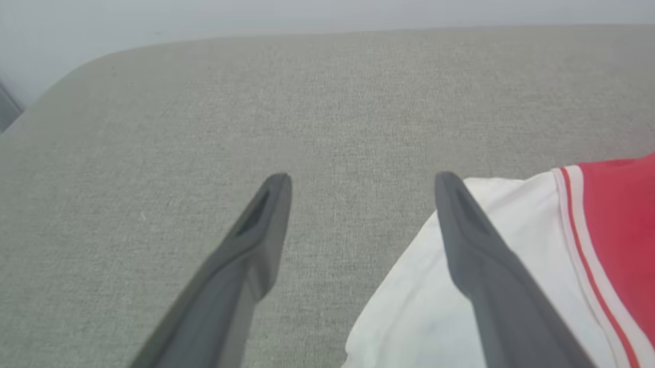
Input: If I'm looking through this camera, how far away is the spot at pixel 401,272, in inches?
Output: About 7.8 inches
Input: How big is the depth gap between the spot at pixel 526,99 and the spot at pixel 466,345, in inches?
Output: About 4.0 inches
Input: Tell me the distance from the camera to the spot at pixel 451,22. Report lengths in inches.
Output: About 21.0 inches
